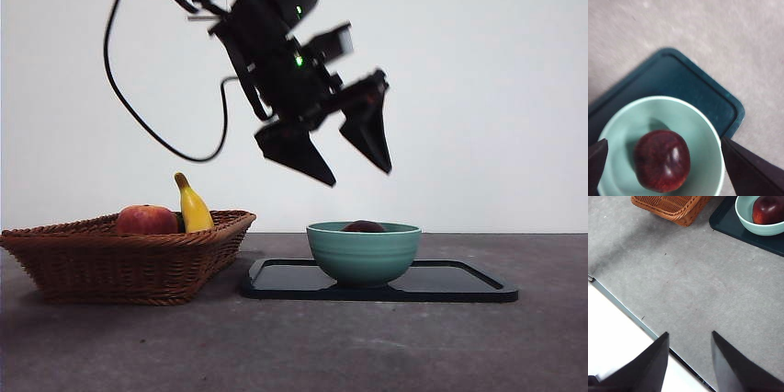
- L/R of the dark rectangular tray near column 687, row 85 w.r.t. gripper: Right.
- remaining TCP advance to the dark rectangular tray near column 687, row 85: 16 cm.
